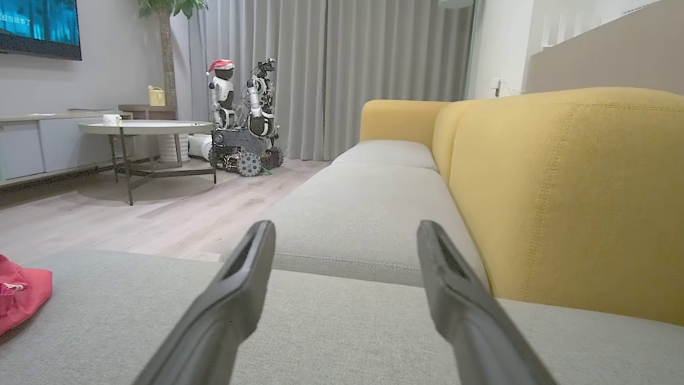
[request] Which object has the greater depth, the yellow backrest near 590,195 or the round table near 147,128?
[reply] That would be the round table.
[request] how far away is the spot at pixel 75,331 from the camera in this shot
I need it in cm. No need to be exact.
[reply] About 39 cm from the camera.
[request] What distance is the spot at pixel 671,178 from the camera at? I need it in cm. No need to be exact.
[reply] 53 cm or so.
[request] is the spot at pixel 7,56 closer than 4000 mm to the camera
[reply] yes
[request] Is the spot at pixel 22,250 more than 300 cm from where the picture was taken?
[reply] no
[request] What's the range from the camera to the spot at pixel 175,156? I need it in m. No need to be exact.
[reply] Somewhere near 3.34 m.
